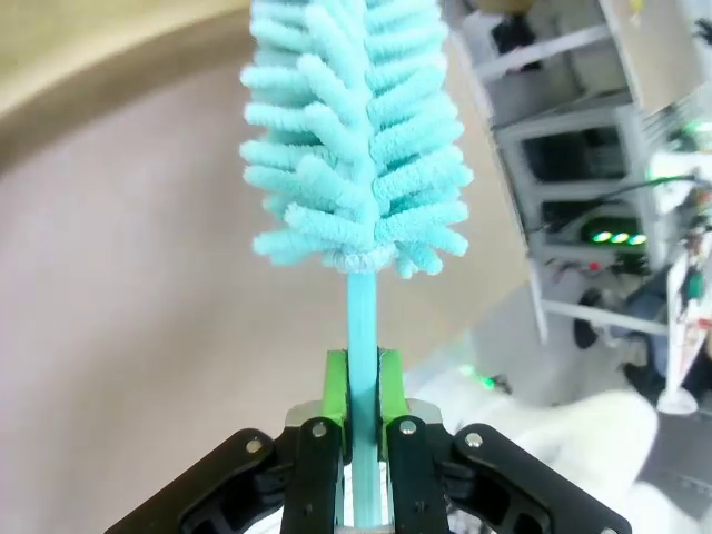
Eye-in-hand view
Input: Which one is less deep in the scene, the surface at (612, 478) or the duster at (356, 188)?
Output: the duster at (356, 188)
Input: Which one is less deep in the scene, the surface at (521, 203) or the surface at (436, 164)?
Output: the surface at (436, 164)
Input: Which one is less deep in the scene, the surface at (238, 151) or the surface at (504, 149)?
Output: the surface at (238, 151)
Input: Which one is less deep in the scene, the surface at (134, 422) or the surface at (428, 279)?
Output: the surface at (134, 422)
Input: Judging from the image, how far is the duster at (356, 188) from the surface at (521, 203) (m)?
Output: 1.740 m
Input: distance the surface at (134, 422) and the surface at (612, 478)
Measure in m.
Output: 0.537 m
